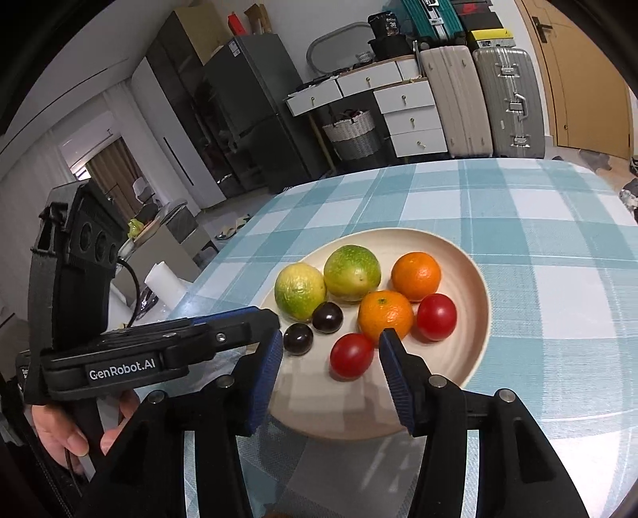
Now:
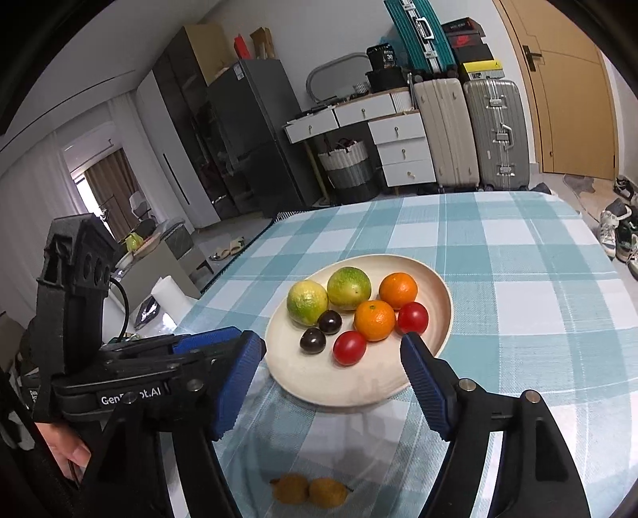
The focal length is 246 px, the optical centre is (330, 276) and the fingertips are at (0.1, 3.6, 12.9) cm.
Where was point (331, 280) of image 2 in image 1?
[328, 264]
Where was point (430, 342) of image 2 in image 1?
[458, 349]
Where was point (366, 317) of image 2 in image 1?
[374, 316]
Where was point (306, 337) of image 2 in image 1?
[290, 334]
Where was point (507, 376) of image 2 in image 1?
[553, 395]
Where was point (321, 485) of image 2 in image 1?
out of view
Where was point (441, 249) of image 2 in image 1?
[465, 222]
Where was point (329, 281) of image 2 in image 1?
[326, 265]
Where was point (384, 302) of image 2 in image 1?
[398, 294]
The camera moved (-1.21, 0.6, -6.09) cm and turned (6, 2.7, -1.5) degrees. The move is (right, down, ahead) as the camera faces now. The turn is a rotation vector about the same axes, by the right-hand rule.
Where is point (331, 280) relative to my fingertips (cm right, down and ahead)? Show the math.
Same point in image 1: (328, 264)
Lens distortion: small
With the camera's turn undone = (328, 264) rotated by (-6, -2.7, 1.5) degrees = (316, 290)
Disparity in x = 316 - 331 = -15 px
Pixels from centre = 316 - 330 = -14 px
Depth = (focal length * move right - pixels from centre * move ahead) / disparity = (246 * (-1.21) - (-14) * (-6.09)) / (-15) = (-297.66 - 85.26) / (-15) = -382.92 / (-15) = 25.5 cm
Right of the camera = (x - centre x) * depth / focal length = (331 - 330) * 25.5 / 246 = 0.1 cm
Down from the camera = (y - centre y) * depth / focal length = (280 - 276) * 25.5 / 246 = 0.4 cm
Offset = (right, down, depth) - fingertips = (0.1, 0.4, 25.5) - (0.1, 3.6, 12.9) = (0.0, -3.2, 12.6) cm
Between the fingers? no
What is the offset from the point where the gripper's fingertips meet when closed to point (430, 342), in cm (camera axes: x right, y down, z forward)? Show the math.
Same point in image 1: (458, 349)
Lens distortion: noticeable, but triangulation still works here
With the camera's turn undone = (458, 349) rotated by (-6, -2.7, 1.5) degrees = (446, 379)
Disparity in y = 379 - 342 = 37 px
Pixels from centre = 379 - 276 = 103 px
Depth = (focal length * move down - pixels from centre * move ahead) / disparity = (246 * 0.6 - 103 * (-6.09)) / 37 = (147.6 - (-627.27)) / 37 = 774.87 / 37 = 20.9 cm
Right of the camera ~ 9.3 cm
Down from the camera ~ 6.2 cm
Offset = (right, down, depth) - fingertips = (9.3, 6.2, 20.9) - (0.1, 3.6, 12.9) = (9.2, 2.6, 8.0) cm
Between the fingers? no
